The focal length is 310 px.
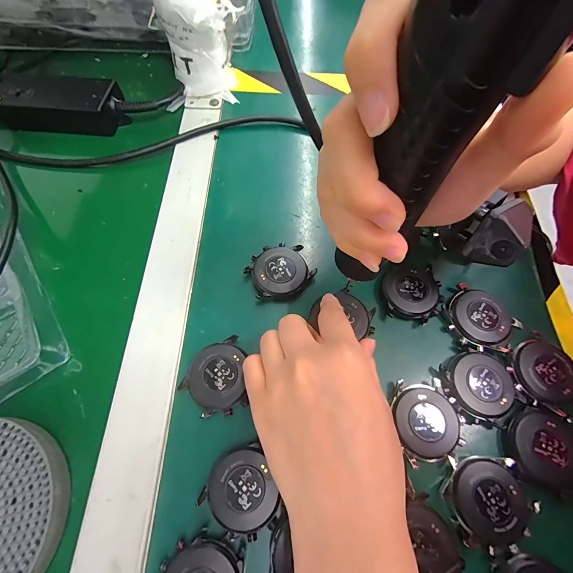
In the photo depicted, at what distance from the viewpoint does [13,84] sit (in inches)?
12.44

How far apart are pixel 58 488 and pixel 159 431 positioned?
62 mm

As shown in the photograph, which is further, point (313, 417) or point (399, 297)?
point (399, 297)

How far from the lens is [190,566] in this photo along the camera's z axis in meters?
0.17

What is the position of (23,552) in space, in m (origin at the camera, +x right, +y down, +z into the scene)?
(-0.150, 0.152, 0.174)

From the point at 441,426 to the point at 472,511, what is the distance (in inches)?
1.84

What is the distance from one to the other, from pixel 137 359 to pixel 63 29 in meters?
0.41

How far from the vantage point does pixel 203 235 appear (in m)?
0.27

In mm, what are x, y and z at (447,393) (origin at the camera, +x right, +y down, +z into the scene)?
(112, 74, 214)

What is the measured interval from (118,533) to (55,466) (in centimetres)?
5.6

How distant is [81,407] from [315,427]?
0.17m

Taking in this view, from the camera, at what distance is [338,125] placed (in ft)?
0.38

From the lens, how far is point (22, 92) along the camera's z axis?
1.002ft

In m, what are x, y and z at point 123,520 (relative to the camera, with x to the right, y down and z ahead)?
(-0.096, 0.138, 0.181)

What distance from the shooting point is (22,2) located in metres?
0.34

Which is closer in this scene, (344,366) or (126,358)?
(344,366)

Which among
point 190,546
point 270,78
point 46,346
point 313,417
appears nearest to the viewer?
point 313,417

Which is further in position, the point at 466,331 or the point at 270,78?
the point at 270,78

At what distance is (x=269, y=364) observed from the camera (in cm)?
17.9

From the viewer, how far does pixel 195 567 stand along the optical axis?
165 millimetres

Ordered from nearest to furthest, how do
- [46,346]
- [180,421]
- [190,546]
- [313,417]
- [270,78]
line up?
[313,417], [190,546], [180,421], [46,346], [270,78]

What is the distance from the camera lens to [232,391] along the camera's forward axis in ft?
0.67
